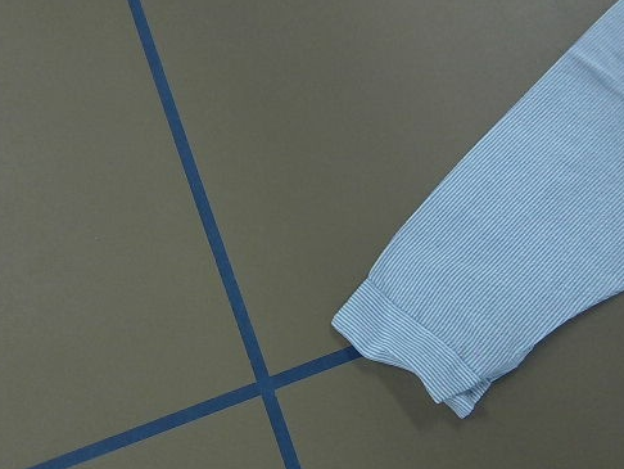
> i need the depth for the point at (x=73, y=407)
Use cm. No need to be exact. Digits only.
43
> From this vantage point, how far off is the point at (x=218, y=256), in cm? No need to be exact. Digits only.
46
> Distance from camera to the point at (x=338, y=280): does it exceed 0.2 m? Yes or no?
Yes.
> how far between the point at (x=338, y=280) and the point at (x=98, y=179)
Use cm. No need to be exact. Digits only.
21
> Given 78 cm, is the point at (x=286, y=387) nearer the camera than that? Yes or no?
Yes.
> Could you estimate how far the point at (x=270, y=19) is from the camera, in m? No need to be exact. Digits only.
0.50
